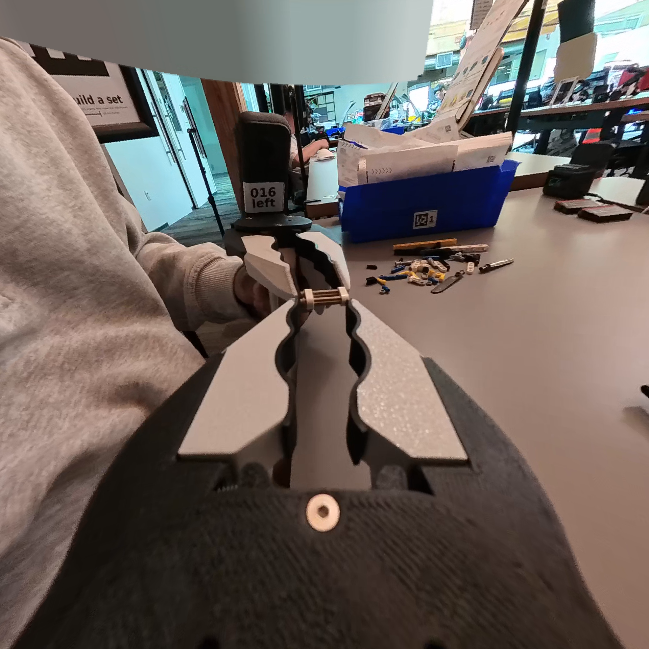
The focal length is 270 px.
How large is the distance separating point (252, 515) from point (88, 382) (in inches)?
6.85

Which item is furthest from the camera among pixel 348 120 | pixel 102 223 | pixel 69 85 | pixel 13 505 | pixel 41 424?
pixel 348 120

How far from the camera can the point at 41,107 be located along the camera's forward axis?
19.4cm

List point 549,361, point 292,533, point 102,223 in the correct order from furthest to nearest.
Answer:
point 549,361
point 102,223
point 292,533

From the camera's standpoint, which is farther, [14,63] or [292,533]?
[14,63]

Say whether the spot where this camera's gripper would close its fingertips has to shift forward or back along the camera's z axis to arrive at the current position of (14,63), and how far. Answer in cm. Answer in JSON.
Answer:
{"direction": "forward", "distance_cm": 3.1}

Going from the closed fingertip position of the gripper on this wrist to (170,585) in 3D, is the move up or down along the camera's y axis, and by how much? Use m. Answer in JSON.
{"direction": "down", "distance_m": 0.054}

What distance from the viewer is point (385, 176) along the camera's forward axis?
0.461 m

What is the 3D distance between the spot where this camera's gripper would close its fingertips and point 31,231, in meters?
0.169

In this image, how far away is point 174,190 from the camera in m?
4.355

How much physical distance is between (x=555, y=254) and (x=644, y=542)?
0.367m

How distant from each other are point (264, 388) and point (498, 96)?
5.952 m

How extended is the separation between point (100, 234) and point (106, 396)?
0.118 meters

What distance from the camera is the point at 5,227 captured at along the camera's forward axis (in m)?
0.144

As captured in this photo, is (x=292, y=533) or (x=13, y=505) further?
(x=13, y=505)

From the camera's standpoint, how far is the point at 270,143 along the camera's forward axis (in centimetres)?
22.6

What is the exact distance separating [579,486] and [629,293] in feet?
0.855

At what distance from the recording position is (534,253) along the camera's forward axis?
1.307 ft

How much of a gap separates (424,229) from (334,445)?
443 mm

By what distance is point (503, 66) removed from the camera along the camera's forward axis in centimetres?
434.2

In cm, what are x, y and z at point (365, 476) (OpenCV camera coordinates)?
(2.7, 10.0, 17.9)

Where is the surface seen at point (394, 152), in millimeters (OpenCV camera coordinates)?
(112, -273, 433)

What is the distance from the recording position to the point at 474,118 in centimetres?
357.6

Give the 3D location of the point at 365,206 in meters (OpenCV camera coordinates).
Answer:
(0.071, -0.206, 0.474)

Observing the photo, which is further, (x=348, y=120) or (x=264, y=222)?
(x=348, y=120)

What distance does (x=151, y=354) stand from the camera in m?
0.214

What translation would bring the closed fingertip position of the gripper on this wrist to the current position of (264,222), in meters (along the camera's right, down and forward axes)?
(-0.055, -0.079, 0.097)
